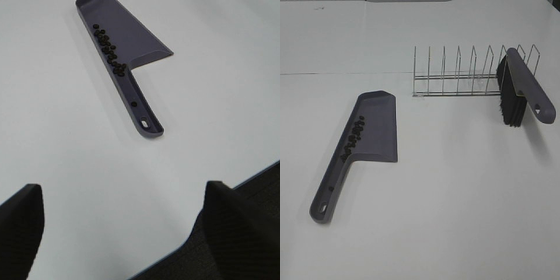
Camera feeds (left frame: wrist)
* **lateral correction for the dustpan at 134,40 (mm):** 26 right
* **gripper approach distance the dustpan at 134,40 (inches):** 16
